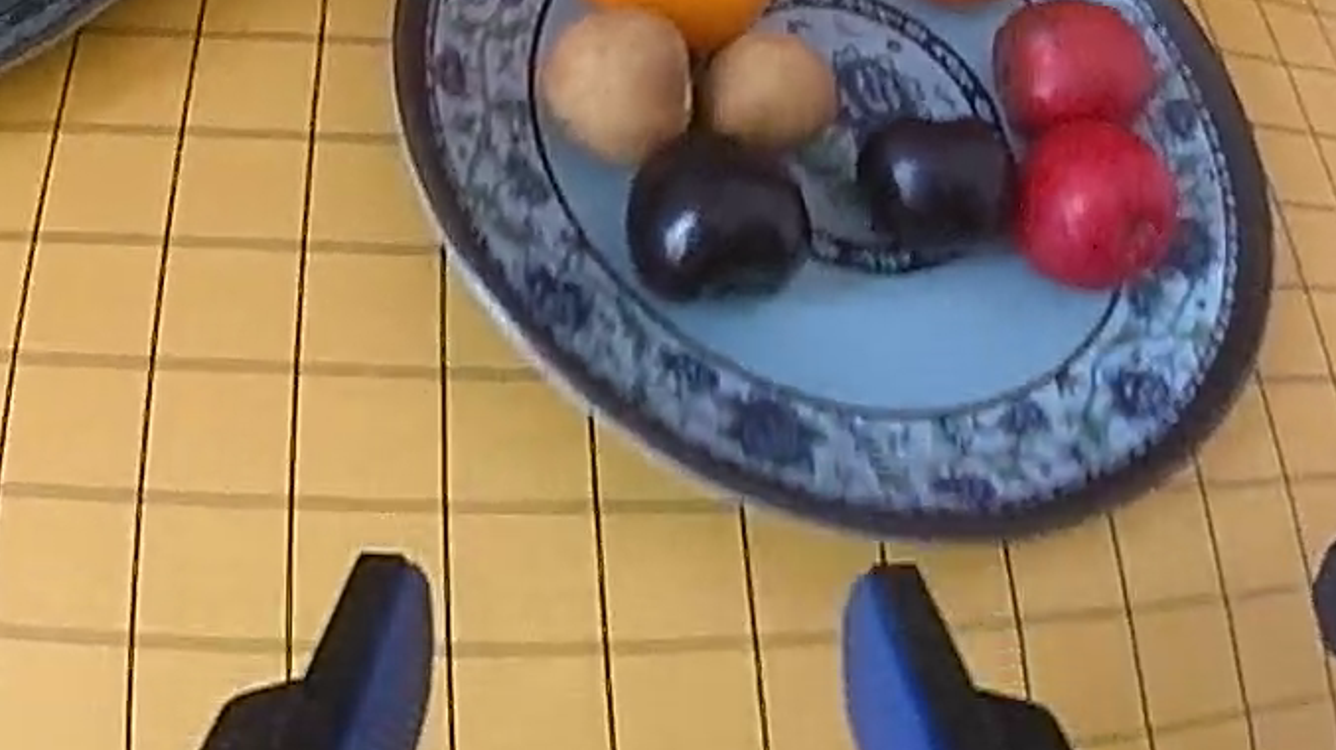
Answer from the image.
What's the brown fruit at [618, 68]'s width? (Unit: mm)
25
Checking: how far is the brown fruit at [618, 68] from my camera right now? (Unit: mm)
193
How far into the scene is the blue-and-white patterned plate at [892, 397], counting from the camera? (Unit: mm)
201
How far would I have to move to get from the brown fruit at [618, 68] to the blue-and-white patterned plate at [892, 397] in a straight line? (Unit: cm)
7.2
